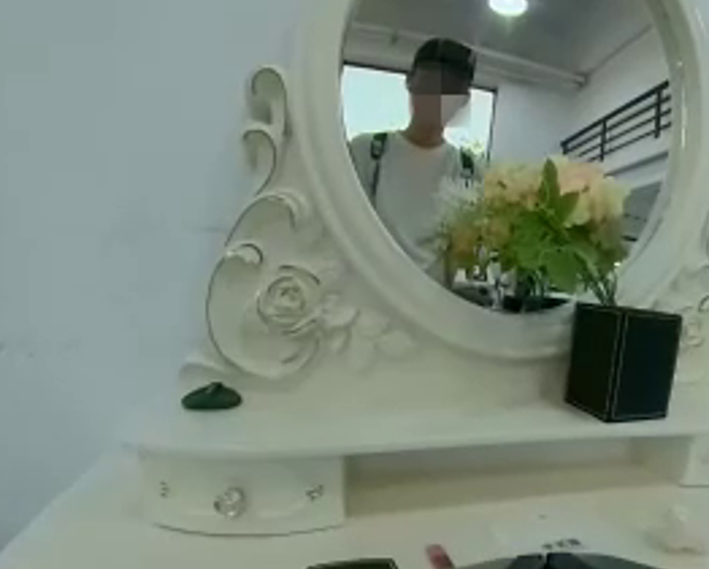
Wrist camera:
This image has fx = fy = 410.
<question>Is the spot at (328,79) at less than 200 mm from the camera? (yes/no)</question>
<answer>No</answer>
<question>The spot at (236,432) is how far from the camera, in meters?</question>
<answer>~0.337 m</answer>
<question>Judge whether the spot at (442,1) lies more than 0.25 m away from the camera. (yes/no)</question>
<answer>Yes</answer>
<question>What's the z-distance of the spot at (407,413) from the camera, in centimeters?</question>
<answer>~39.1 cm</answer>
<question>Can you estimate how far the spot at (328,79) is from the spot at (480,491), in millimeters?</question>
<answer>~450 mm</answer>
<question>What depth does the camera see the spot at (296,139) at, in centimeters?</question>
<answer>~42.7 cm</answer>
